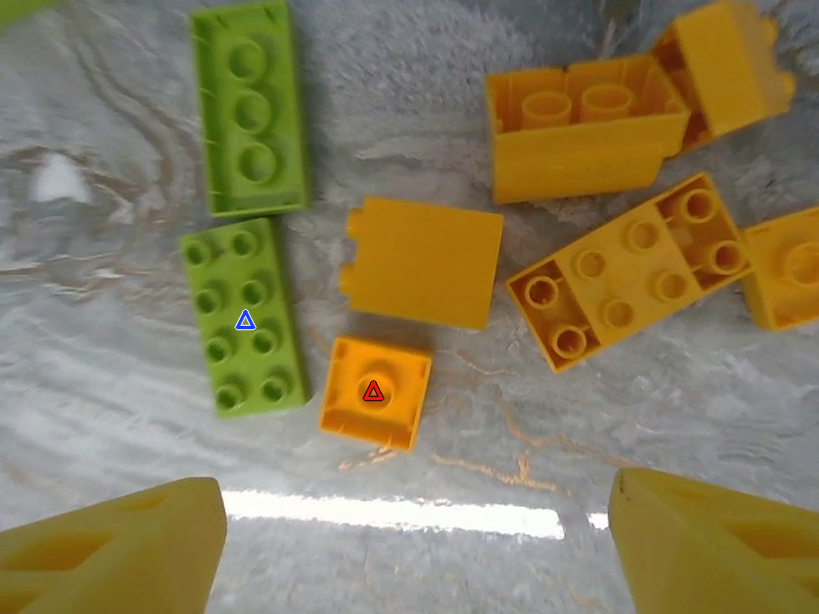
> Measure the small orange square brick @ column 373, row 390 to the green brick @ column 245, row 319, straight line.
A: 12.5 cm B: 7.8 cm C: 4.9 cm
C: 4.9 cm
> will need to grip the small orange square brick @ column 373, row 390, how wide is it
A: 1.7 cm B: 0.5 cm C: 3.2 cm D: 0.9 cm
C: 3.2 cm
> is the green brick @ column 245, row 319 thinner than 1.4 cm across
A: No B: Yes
A: No
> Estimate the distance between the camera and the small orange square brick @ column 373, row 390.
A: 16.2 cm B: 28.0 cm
A: 16.2 cm
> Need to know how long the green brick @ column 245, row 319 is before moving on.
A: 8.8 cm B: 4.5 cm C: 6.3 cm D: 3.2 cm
C: 6.3 cm
